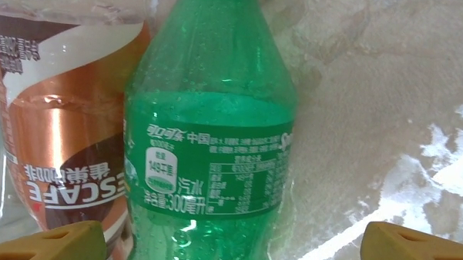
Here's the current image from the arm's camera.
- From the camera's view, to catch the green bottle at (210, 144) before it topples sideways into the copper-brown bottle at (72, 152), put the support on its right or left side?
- Left
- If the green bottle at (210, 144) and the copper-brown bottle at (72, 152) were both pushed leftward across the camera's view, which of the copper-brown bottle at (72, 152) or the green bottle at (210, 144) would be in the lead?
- The copper-brown bottle
